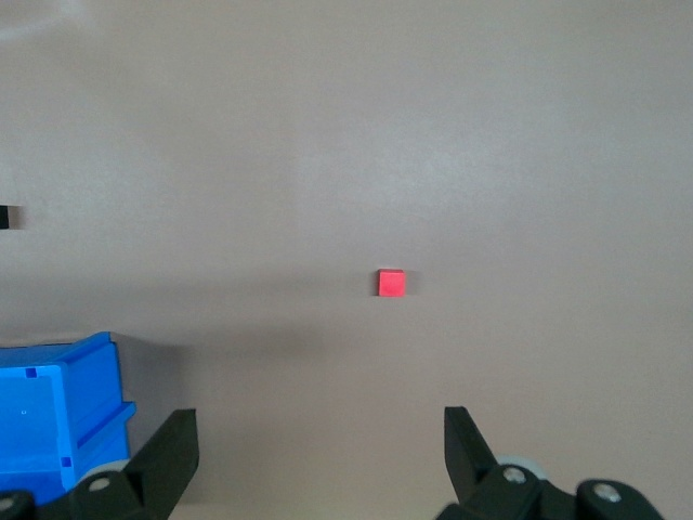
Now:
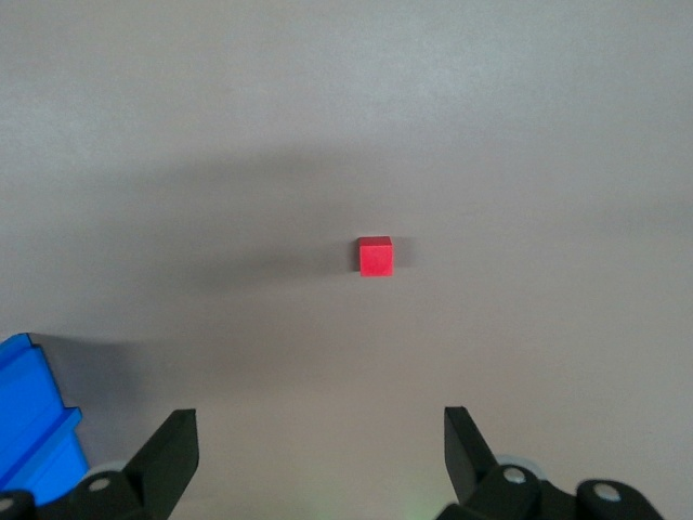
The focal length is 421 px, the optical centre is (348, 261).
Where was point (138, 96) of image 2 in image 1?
[230, 157]
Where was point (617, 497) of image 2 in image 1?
on the gripper
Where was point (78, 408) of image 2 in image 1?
[134, 402]
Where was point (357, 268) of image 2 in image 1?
[376, 289]
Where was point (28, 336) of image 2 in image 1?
[109, 334]
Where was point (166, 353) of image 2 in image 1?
[215, 356]
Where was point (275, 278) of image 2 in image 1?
[311, 297]
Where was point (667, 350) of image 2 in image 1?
[624, 378]
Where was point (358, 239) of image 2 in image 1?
[378, 270]
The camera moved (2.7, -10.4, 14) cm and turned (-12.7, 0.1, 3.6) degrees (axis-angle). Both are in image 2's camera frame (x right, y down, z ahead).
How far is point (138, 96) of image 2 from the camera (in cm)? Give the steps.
Same point in image 1: (230, 157)
Lens distortion: small
With the camera's turn undone = (230, 157) rotated by (12.7, -0.1, -3.6) degrees = (209, 59)
Shift in x = 209 - 138 = 71 px
Pixels from centre = 209 - 348 = -139 px
Depth = (focal length * move right - pixels from centre * move ahead) / shift = (421 * 2.7 - (-139) * 14) / 71 = (1136.7 - (-1946)) / 71 = 3082.7 / 71 = 43.4 cm
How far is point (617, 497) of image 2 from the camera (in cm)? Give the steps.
Same point in image 1: it moves with the camera, so can't triangulate
Depth by eye ≈ 9.2 cm
